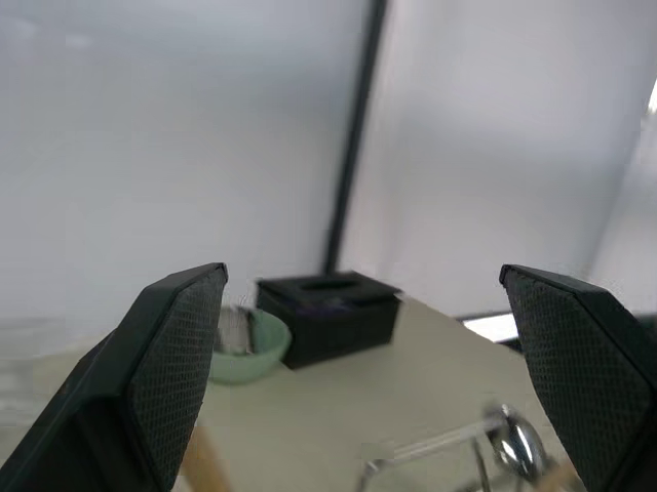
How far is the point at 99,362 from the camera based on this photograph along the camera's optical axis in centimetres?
6.1

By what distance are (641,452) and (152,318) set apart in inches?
3.21

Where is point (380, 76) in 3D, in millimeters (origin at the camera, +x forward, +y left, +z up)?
(873, -111, 370)

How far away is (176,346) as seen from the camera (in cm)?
7.3

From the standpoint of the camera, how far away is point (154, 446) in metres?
0.07

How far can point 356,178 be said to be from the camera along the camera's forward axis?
3.117 feet

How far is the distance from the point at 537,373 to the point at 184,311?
0.245 feet

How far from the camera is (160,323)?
0.07 meters

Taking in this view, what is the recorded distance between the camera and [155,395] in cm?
6.5

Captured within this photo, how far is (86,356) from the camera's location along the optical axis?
64 millimetres

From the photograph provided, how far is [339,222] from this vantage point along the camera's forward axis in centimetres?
95.3

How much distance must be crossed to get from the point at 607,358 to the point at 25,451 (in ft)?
0.29

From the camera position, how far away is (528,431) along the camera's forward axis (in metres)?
0.26

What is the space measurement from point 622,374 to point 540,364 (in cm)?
2.3

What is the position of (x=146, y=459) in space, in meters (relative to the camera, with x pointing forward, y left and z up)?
(0.064, 0.029, -0.034)

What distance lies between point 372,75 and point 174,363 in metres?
0.90

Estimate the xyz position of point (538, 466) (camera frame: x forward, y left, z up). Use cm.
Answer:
(24.0, -12.6, -13.2)

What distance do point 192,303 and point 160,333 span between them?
15 millimetres
